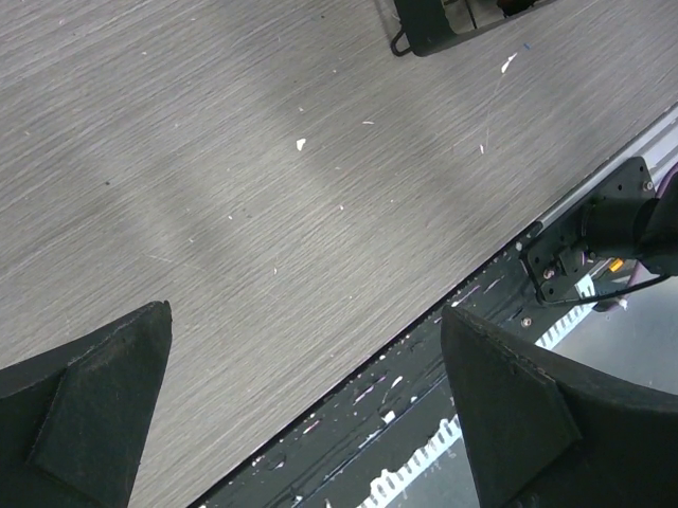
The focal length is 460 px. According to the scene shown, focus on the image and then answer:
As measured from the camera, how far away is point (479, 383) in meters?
0.117

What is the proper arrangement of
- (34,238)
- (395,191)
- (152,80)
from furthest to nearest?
(395,191) → (152,80) → (34,238)

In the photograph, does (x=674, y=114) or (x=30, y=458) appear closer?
(x=30, y=458)

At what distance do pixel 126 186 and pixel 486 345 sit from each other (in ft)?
0.942

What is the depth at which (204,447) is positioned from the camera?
357 millimetres

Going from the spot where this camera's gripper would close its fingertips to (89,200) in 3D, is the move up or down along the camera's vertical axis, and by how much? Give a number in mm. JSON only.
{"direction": "up", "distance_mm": 56}

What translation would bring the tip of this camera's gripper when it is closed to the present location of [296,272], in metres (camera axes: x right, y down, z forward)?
(-0.024, -0.003, 0.229)

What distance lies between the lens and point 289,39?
360 millimetres

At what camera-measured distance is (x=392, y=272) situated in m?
0.417

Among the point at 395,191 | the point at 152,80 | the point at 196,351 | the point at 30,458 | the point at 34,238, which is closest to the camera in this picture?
the point at 30,458

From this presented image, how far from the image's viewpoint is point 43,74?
291 millimetres

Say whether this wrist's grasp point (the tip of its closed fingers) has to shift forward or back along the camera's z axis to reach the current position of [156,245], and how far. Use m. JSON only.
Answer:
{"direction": "forward", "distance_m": 0.181}

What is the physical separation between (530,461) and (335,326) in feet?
1.015

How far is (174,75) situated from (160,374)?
26.0 cm

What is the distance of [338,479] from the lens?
408 mm

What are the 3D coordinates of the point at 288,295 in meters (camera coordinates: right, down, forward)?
(-0.042, 0.034, 0.376)

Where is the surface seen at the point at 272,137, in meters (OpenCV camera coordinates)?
(-0.053, -0.092, 0.360)

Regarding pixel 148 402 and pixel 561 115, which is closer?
pixel 148 402

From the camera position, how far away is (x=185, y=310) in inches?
13.48

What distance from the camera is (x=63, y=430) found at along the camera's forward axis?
0.082 metres

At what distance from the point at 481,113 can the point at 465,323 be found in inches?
14.38

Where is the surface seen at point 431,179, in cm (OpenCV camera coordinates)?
(8.5, -6.9, 42.6)

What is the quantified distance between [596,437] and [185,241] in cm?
31.1

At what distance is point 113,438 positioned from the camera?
0.336 ft

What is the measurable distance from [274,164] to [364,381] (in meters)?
0.207

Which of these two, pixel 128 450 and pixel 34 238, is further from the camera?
pixel 34 238

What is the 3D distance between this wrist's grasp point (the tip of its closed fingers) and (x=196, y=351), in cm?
23.0
